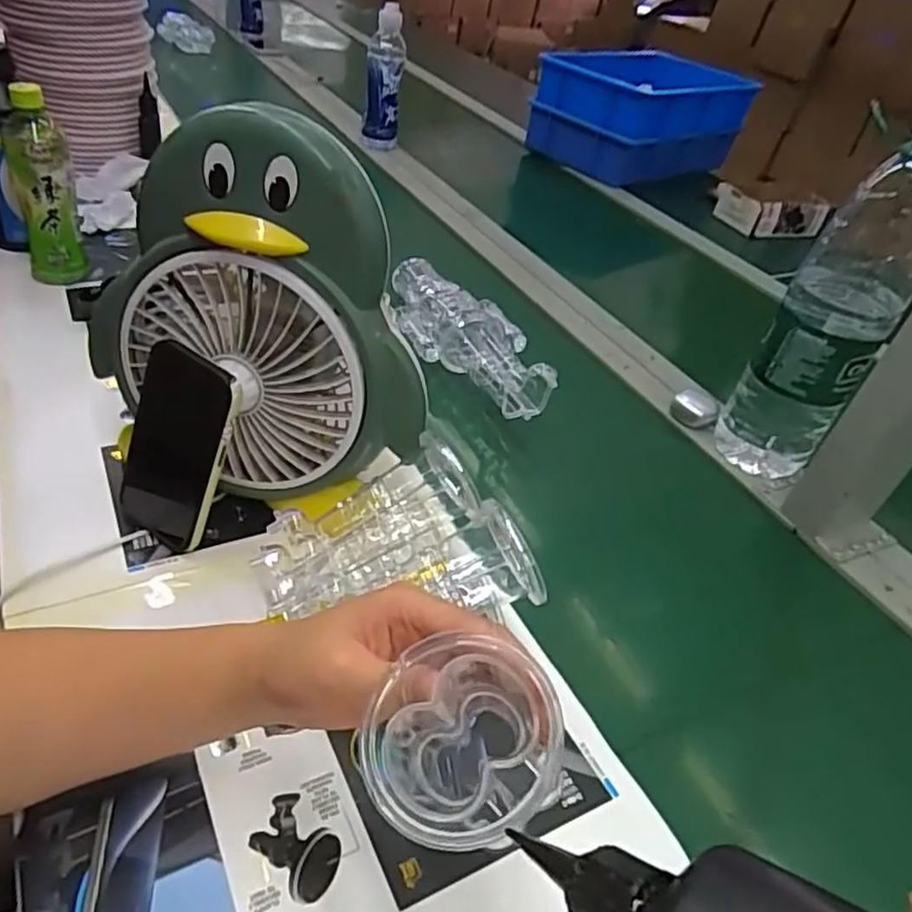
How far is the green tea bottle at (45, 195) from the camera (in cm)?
75.5
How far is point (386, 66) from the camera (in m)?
1.21
